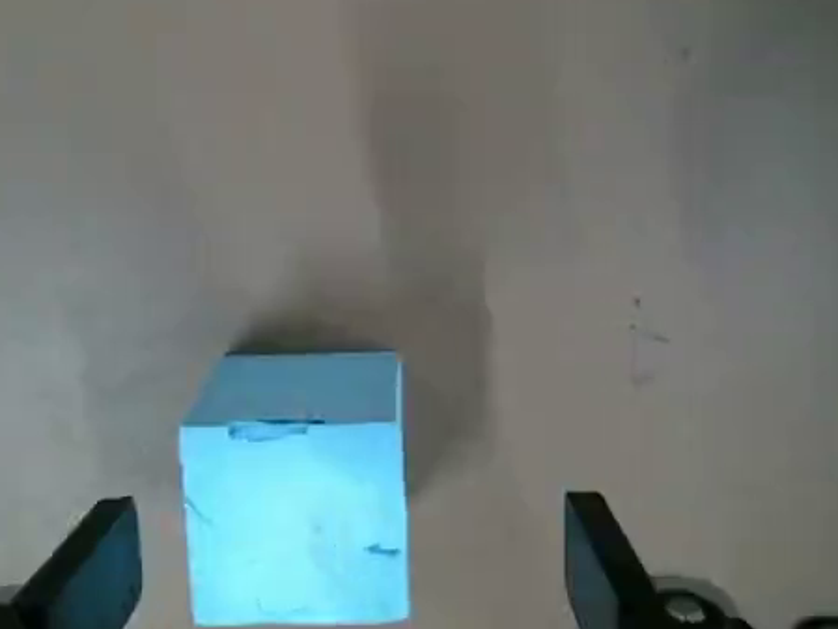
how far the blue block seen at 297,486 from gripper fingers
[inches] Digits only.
1
